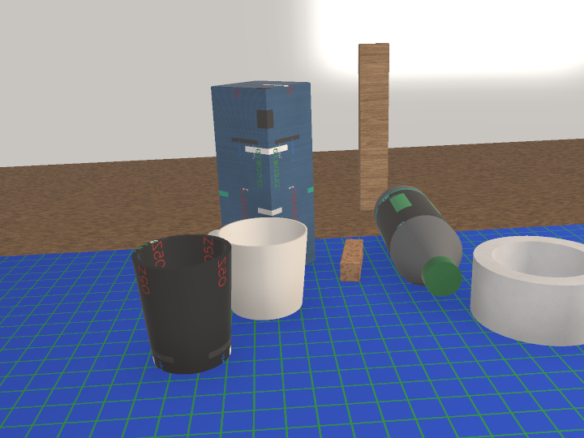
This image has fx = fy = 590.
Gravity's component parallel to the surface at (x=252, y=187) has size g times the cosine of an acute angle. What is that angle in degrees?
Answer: 0
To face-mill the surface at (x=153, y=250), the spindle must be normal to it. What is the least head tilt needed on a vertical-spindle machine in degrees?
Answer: 86
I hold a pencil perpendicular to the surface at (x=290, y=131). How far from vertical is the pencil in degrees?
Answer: 90
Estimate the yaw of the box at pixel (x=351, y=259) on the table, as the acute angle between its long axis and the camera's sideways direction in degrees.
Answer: 81
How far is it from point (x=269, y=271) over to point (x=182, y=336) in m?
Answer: 0.096
